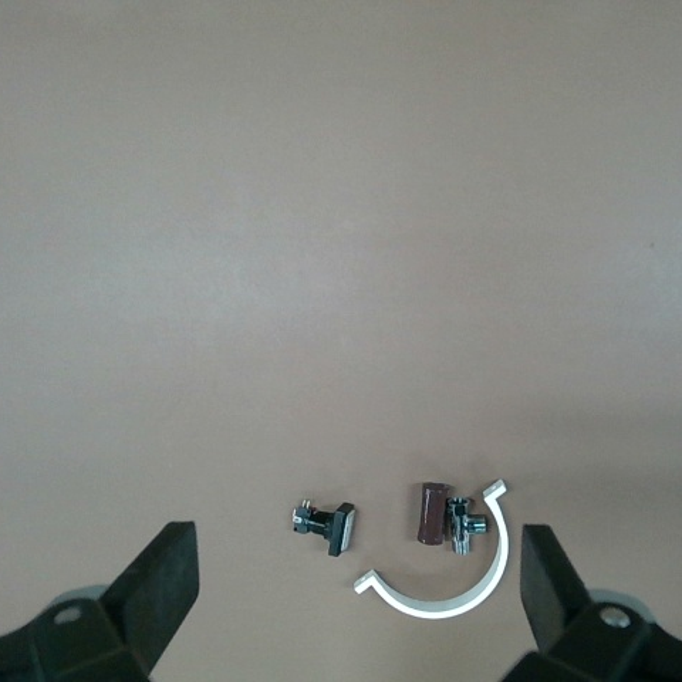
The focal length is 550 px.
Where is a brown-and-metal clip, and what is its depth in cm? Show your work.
Pixel: (429, 513)
Edges: (431, 545), (435, 484)
Span in the image = sqrt((435 - 431)**2 + (545 - 484)**2) = 61 px
Actual span ~ 6.5 cm
Depth = focal length * actual span / span in the image = 550 * 6.5 / 61 = 58.6 cm
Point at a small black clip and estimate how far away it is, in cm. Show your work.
Pixel: (328, 523)
Edges: (293, 526), (351, 530)
Span in the image = sqrt((351 - 293)**2 + (530 - 526)**2) = 58 px
Actual span ~ 6.4 cm
Depth = focal length * actual span / span in the image = 550 * 6.4 / 58 = 60.7 cm
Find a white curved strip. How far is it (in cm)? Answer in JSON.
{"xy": [442, 611], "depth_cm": 59.6}
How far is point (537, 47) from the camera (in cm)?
59.4
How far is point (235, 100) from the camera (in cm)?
60.6
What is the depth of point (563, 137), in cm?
59.5
